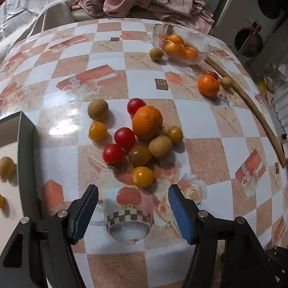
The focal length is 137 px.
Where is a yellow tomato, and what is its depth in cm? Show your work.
Position in the image: (143, 176)
Endpoints: (137, 166), (148, 186)
Size in pixels = sqrt((148 - 137)**2 + (186 - 166)**2) = 23 px
Real size ~ 2.2 cm
Distance = focal length * real size / size in pixels = 137 * 2.2 / 23 = 13.1 cm
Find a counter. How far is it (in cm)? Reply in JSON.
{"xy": [210, 124], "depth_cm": 18.0}
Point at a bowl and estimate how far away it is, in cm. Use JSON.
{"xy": [181, 46], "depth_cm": 18.9}
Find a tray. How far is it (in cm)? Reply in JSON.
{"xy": [26, 141], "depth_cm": 12.7}
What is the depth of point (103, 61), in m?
0.200
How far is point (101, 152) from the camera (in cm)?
15.2
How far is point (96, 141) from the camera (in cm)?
15.6
